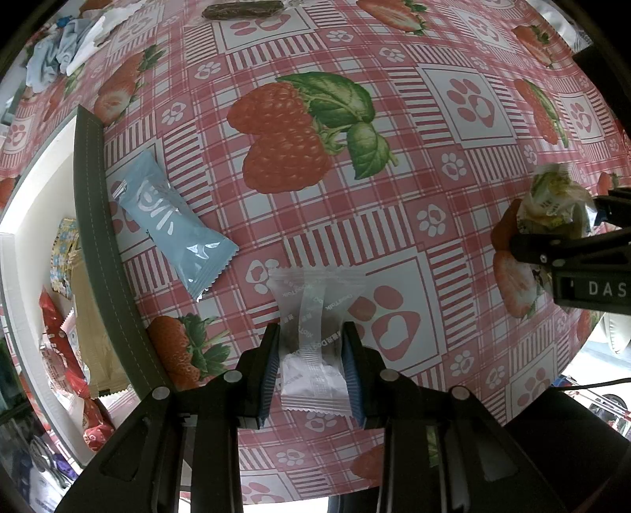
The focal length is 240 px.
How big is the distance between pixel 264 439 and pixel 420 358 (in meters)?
0.12

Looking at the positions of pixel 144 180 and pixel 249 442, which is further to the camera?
pixel 249 442

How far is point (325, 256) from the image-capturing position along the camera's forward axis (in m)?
0.13

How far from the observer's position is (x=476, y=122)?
0.12 meters

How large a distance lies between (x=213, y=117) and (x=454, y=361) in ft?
0.74

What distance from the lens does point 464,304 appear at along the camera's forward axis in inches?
5.19

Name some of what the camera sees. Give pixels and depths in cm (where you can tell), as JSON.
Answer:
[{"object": "clear pouch", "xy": [313, 327]}, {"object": "blue packet", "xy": [173, 225], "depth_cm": 11.4}, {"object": "tablecloth", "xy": [394, 220], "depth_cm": 12.9}, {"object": "dark bar", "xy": [242, 10]}, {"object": "box", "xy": [92, 220]}, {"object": "beige packet", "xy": [92, 336]}]

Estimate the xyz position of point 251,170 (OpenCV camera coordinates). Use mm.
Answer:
(-34, -56, 127)

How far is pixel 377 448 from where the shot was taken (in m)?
0.14

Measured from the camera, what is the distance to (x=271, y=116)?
4.92 inches

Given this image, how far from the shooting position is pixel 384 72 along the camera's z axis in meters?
0.12

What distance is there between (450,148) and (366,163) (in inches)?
2.48

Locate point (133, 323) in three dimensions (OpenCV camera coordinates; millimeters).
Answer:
(-114, 35, 123)

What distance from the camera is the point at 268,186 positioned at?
0.419ft

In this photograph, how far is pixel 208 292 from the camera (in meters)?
0.13

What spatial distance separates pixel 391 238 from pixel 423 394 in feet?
0.28
